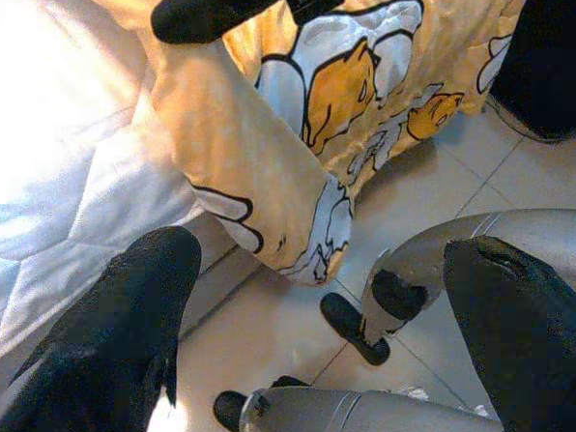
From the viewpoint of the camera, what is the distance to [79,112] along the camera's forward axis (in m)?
0.309

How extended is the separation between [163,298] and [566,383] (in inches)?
2.80

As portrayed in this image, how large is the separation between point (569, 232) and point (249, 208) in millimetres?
282

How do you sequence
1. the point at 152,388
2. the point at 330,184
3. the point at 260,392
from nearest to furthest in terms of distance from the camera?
the point at 152,388, the point at 260,392, the point at 330,184

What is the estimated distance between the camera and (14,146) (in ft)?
0.937

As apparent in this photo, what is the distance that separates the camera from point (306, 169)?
434 mm

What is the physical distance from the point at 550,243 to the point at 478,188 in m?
0.774

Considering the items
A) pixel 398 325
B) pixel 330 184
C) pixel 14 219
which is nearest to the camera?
pixel 14 219

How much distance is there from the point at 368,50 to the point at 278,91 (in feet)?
0.512

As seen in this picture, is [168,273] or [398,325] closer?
[168,273]

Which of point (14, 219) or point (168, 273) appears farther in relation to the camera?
point (14, 219)

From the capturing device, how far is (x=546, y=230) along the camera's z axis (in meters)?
0.351

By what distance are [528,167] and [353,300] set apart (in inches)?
27.46

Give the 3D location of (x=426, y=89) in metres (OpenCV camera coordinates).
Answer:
(0.246, -0.224, 0.694)

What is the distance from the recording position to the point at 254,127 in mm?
314

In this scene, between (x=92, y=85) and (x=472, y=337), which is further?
(x=92, y=85)

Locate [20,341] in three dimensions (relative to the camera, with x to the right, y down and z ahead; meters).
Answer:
(-0.218, 0.103, 0.315)

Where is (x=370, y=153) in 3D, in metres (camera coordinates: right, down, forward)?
(0.146, -0.110, 0.695)

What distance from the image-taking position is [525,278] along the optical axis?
75 millimetres

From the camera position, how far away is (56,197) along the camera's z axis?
298 millimetres

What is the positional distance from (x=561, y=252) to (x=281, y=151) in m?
0.261

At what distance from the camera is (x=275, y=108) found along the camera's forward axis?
0.397 metres

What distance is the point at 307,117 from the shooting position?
1.453 feet
